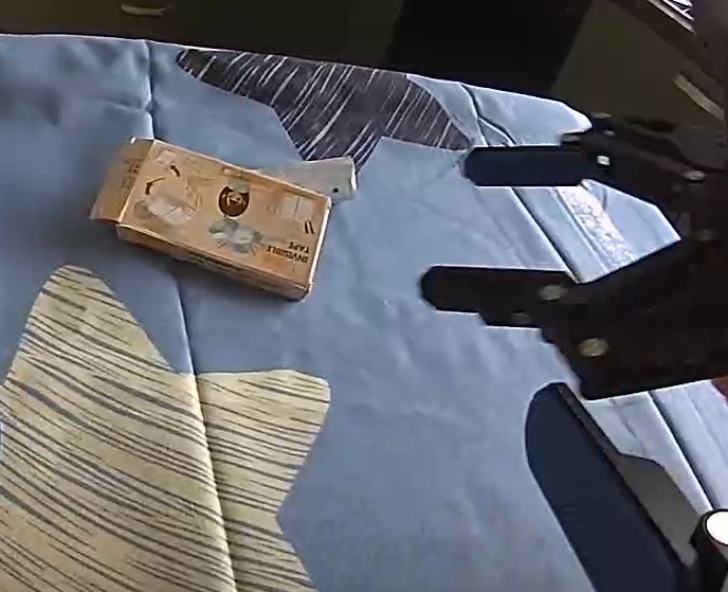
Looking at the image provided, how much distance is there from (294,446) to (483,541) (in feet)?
0.308

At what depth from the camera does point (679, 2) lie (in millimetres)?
1137

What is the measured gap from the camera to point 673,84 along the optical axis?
989 millimetres

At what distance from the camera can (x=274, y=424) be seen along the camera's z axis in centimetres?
27.8

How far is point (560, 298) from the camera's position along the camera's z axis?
0.213 metres

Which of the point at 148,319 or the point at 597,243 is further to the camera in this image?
the point at 597,243

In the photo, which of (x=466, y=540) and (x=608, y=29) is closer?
(x=466, y=540)

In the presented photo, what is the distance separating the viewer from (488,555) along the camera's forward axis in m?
0.266

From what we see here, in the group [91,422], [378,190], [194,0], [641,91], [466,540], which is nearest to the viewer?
[91,422]

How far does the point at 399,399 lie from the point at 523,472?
72 mm

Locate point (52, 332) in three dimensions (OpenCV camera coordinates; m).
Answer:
(-0.137, 0.019, 0.266)

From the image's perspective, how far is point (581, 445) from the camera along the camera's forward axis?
0.336ft

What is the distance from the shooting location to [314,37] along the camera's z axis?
1.964m

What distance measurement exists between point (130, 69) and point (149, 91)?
2.2 cm

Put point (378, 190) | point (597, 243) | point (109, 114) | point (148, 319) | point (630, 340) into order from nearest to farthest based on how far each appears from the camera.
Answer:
point (630, 340) → point (148, 319) → point (109, 114) → point (378, 190) → point (597, 243)

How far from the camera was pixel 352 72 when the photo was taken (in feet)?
1.584

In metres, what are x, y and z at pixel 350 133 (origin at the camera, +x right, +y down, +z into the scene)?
(-0.008, -0.115, 0.457)

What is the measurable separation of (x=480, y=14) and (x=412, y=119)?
1072 mm

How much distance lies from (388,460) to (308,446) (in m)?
0.037

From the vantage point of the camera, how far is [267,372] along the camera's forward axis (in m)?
0.296

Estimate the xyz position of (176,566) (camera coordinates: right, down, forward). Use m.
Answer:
(-0.065, 0.101, 0.218)

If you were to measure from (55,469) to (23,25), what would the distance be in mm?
1751
